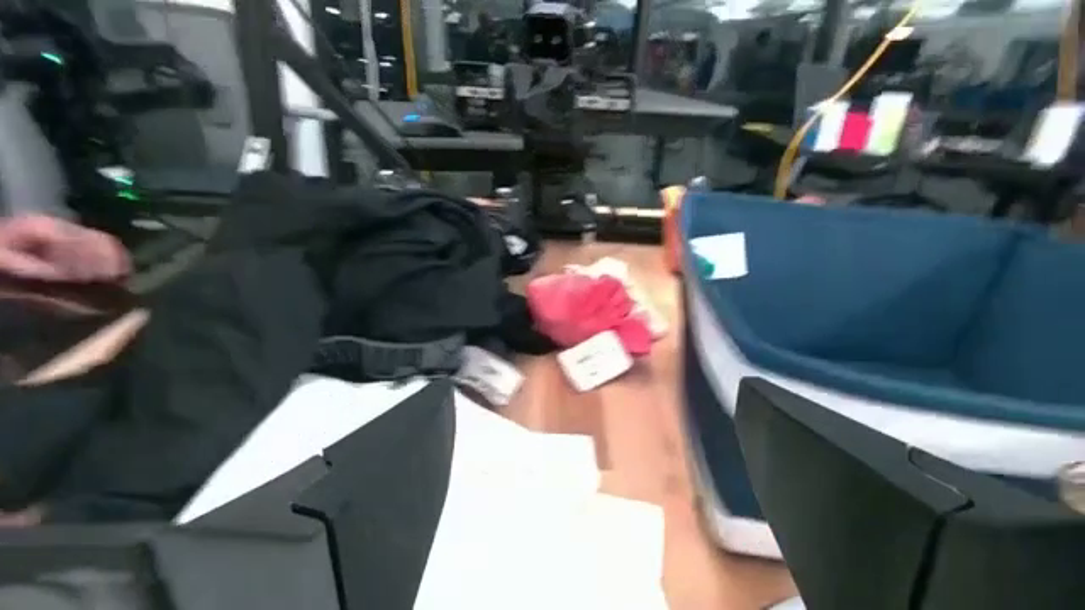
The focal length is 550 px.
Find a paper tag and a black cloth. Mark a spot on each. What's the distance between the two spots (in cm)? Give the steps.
Paper tag: at (594, 361), depth ≈ 43.2 cm
Black cloth: at (367, 263), depth ≈ 32.2 cm
Gap in the image plane ≈ 15.8 cm
Depth gap = 43.2 − 32.2 = 11.0 cm
Distance = √(gap in the image plane² + depth gap²) = √(15.8² + 11.0²) = 19.3 cm
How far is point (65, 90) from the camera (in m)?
0.68
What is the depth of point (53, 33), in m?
0.66
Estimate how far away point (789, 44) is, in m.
3.38
